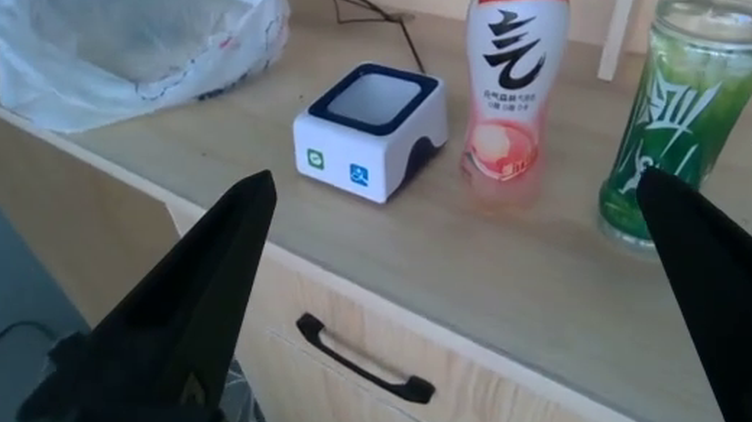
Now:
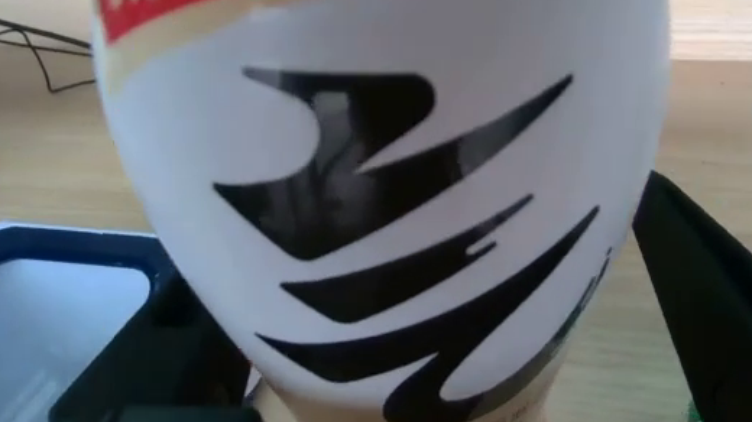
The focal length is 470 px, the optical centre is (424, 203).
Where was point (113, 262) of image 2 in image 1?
[409, 81]
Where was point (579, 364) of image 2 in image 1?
[576, 174]
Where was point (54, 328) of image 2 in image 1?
[389, 97]
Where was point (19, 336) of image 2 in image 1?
[378, 97]
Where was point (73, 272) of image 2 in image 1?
[395, 82]
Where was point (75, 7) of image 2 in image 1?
out of view
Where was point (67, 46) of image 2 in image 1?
out of view
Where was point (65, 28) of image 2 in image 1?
out of view
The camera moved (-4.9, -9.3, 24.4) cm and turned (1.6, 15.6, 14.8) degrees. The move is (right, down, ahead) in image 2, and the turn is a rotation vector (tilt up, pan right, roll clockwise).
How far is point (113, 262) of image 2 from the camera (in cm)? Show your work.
In image 1: (409, 81)
Lens distortion: small
With the camera's turn undone = (409, 81) rotated by (-1.6, -15.6, -14.8) degrees = (247, 114)
Disparity in y = 114 - 262 = -148 px
Pixels from centre = 114 - 203 = -89 px
Depth = (focal length * move down - pixels from centre * move ahead) / disparity = (470 * (-9.3) - (-89) * 24.4) / (-148) = (-4371 - (-2171.6)) / (-148) = -2199.4 / (-148) = 14.9 cm
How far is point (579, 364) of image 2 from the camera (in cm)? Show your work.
In image 1: (576, 174)
Lens distortion: small
With the camera's turn undone = (576, 174) rotated by (-1.6, -15.6, -14.8) degrees = (434, 168)
Disparity in y = 168 - 364 = -196 px
Pixels from centre = 168 - 203 = -35 px
Depth = (focal length * move down - pixels from centre * move ahead) / disparity = (470 * (-9.3) - (-35) * 24.4) / (-196) = (-4371 - (-854)) / (-196) = -3517 / (-196) = 17.9 cm
